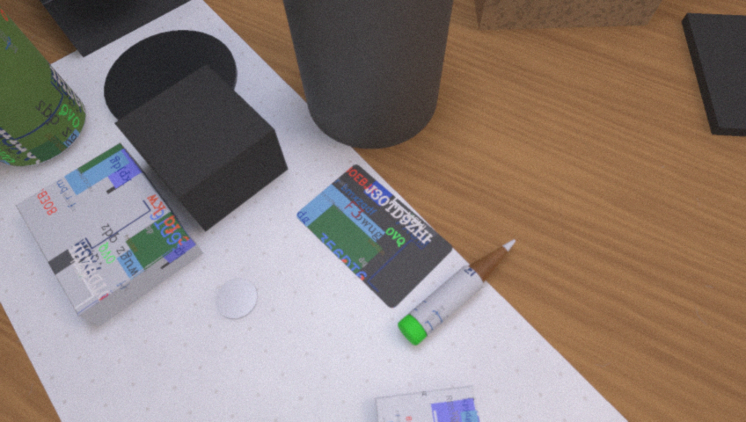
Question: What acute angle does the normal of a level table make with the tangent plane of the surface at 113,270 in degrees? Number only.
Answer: 90

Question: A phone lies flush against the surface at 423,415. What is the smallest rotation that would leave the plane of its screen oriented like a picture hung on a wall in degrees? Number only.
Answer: 90

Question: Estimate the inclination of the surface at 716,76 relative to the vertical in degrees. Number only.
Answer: 90

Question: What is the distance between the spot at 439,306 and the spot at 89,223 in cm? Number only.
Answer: 20.5

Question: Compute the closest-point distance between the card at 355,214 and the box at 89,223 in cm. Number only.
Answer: 6.0

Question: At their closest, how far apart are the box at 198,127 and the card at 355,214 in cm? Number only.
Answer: 2.8

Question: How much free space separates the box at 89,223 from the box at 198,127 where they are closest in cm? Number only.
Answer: 0.5

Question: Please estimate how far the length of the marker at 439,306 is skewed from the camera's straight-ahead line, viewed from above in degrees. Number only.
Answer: 53

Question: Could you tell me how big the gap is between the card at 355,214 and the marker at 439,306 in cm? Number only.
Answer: 1.0

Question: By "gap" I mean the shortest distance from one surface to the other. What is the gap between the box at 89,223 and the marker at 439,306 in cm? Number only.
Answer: 12.5

